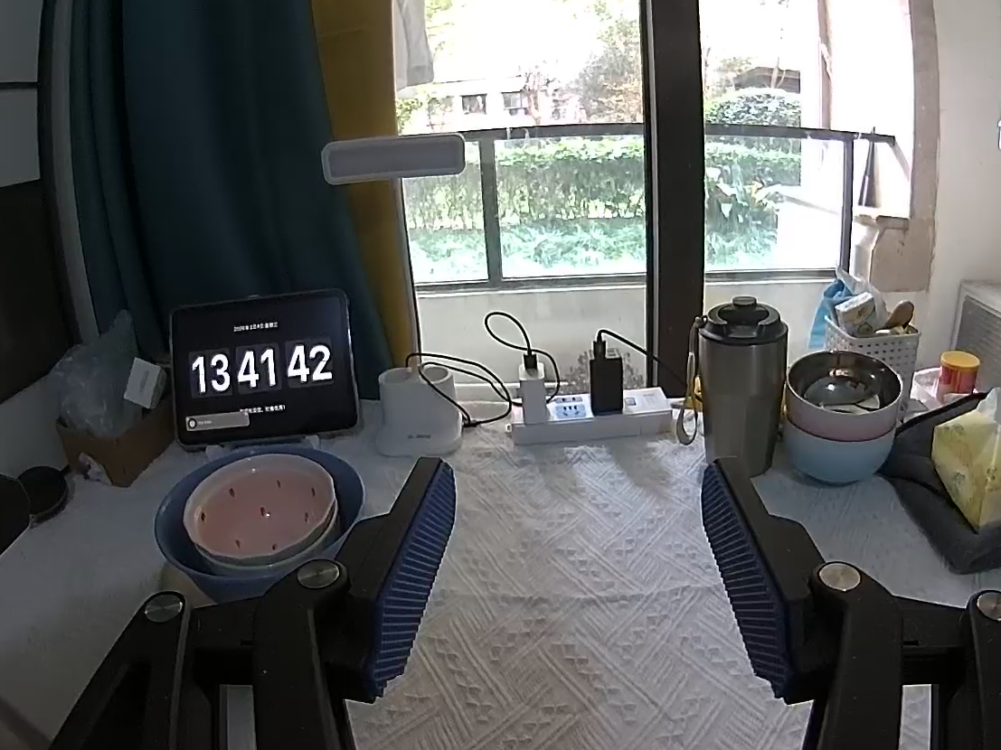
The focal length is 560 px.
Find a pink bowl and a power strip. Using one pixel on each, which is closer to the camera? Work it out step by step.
Pink bowl: pixel (256, 510), depth ≈ 37.2 cm
Power strip: pixel (647, 413), depth ≈ 62.3 cm
Compare the depths: 37.2 < 62.3
Closer: pink bowl
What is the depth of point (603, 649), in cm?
33.4
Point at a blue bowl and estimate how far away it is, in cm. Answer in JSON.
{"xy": [834, 462], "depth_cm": 46.0}
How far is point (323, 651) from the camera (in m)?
0.063
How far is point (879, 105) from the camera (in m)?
1.970
